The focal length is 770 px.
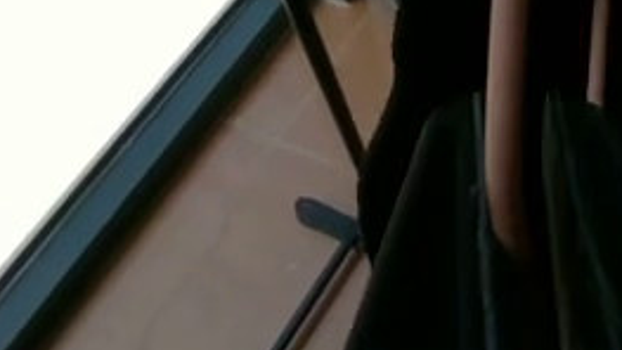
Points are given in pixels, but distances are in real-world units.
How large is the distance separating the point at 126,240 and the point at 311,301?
348 mm

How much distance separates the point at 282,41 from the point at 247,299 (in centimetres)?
53.6

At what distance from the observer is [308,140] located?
138.8 centimetres

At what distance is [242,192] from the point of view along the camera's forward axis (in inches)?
53.56

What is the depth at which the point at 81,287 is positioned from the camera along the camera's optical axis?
1330 millimetres

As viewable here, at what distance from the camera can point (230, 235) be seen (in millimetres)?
1319

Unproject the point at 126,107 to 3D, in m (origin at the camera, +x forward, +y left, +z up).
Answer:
(1.470, 0.323, 0.124)

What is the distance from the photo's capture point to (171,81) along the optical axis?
1485mm

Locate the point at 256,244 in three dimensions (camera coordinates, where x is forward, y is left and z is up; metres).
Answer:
(1.299, 0.082, -0.113)

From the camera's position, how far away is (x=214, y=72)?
1.47 metres

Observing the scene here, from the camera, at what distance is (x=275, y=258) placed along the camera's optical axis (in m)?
1.28

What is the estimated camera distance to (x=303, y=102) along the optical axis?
1437 millimetres

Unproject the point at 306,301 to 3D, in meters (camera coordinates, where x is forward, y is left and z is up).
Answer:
(1.213, 0.002, -0.194)

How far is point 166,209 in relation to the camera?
1.38 meters
